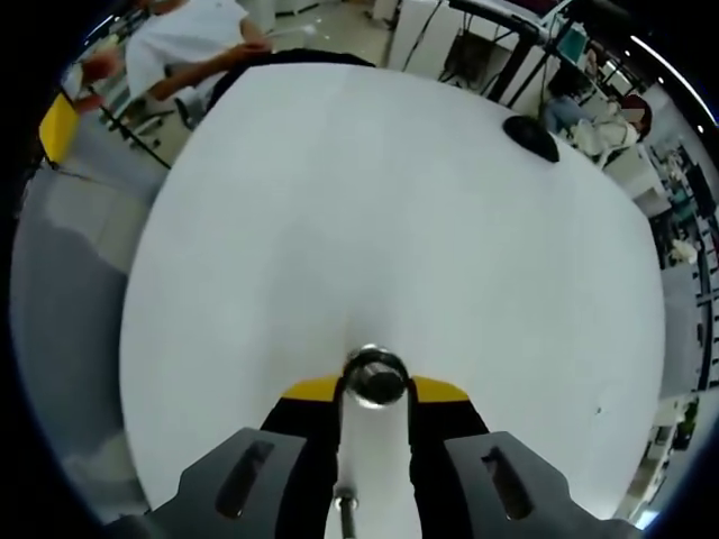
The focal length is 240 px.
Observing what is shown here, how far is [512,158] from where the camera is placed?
24.0 centimetres

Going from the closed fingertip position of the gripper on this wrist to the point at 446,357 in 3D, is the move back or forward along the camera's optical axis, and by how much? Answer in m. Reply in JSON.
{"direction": "forward", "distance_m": 0.043}

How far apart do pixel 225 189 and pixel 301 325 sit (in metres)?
0.144

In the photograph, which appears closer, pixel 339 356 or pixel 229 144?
pixel 339 356

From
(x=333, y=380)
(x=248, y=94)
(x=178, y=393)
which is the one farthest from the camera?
(x=248, y=94)

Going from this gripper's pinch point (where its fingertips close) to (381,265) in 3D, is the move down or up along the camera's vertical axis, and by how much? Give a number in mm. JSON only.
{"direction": "up", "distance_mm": 69}

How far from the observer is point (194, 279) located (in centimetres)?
15.9

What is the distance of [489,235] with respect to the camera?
0.201 m

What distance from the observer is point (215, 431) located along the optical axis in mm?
130

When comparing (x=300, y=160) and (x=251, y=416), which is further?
(x=300, y=160)

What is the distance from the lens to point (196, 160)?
0.187 metres

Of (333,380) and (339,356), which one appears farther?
(339,356)

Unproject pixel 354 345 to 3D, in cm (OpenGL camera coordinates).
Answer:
(-0.9, -5.0, -16.3)

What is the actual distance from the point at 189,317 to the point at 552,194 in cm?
42.6

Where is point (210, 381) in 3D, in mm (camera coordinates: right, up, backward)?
(-121, -82, -141)

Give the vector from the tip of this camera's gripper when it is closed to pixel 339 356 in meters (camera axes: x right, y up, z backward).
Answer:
(-0.023, 0.004, -0.034)

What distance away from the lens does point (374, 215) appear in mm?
191

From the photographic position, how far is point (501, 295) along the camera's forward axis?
18.7cm

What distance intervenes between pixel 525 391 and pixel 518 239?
5.91 inches

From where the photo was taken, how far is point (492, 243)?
0.199m

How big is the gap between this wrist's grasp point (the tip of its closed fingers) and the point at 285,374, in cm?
6.7

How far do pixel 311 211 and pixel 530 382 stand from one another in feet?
0.830

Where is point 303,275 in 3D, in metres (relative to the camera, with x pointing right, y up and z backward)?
(-0.047, -0.001, -0.171)

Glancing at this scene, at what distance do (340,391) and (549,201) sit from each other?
0.319m

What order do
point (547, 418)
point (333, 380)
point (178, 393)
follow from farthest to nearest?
point (547, 418), point (178, 393), point (333, 380)

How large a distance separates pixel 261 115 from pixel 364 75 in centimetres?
15.9

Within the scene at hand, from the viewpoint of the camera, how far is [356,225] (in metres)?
0.187
